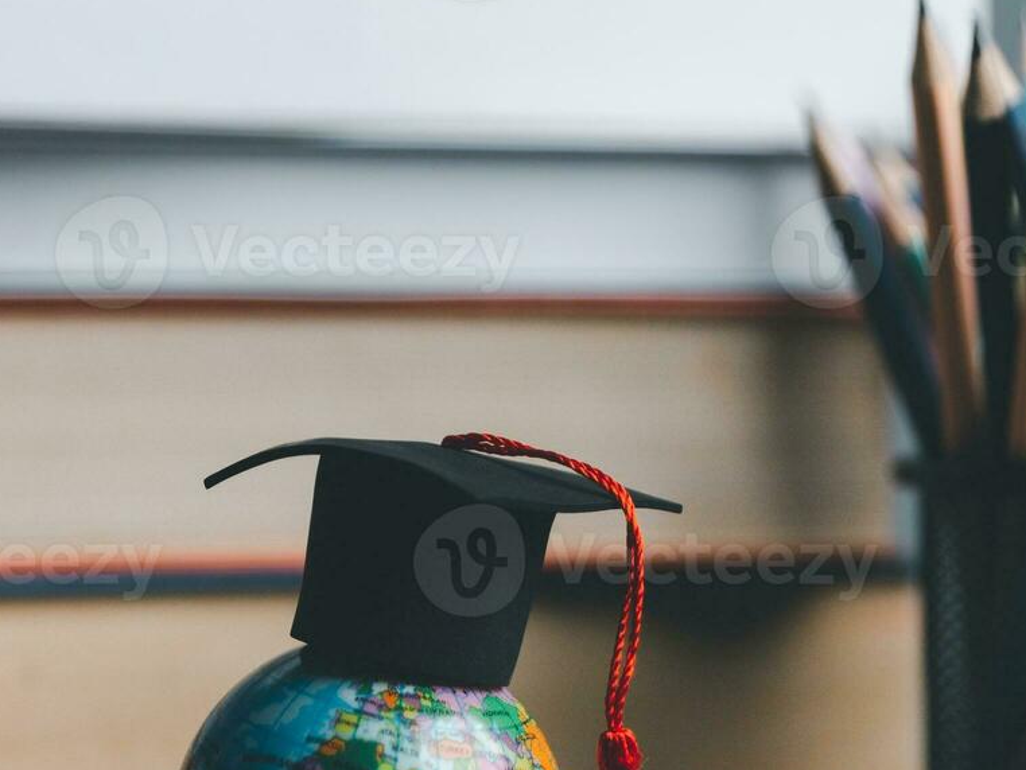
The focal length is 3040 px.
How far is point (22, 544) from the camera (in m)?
0.606
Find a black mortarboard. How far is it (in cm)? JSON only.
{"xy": [426, 556], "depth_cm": 47.6}
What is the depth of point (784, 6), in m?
0.657
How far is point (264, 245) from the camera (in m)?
0.612
